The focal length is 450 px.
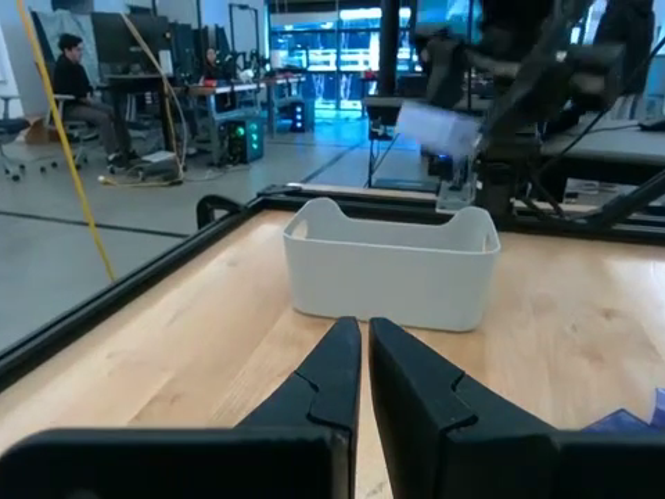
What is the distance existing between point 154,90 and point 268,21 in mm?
1400

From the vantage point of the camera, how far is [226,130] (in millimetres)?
4320

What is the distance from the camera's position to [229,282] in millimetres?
504

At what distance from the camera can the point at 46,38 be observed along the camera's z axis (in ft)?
12.718

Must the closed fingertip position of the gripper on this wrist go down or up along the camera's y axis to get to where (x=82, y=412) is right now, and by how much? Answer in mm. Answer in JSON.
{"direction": "down", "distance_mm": 97}

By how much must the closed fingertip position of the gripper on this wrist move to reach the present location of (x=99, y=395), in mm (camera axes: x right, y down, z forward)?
(-182, 90, 218)

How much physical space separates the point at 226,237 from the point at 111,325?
235mm

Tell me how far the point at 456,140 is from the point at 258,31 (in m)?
4.583

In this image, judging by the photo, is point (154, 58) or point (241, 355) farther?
point (154, 58)

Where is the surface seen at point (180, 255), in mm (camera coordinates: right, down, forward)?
(-185, 8, 540)

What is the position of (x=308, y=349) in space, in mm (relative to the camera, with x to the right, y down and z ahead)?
(-21, 87, 386)

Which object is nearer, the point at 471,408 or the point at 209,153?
the point at 471,408

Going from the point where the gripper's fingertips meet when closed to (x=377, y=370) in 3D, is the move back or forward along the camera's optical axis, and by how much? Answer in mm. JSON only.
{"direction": "back", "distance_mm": 18}

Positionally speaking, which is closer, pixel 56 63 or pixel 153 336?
pixel 153 336

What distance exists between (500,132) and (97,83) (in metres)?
4.314

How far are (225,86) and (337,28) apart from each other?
123.7 centimetres

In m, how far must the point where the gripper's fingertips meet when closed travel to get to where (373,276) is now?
0.292

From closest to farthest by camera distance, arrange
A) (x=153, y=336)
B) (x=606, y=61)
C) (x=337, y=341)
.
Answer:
(x=337, y=341) < (x=606, y=61) < (x=153, y=336)

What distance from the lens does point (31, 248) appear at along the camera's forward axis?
270.0 centimetres

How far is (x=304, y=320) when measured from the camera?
0.431 meters

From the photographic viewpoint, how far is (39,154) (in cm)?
473.8

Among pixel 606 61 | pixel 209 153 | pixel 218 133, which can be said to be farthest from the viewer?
pixel 209 153

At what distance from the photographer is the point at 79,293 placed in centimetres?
217.1

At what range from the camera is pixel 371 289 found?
407mm

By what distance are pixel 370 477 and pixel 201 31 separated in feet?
14.974

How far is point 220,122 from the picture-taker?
427.3 cm

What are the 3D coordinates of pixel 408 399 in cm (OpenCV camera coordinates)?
(1.2, 2.4, 7.2)
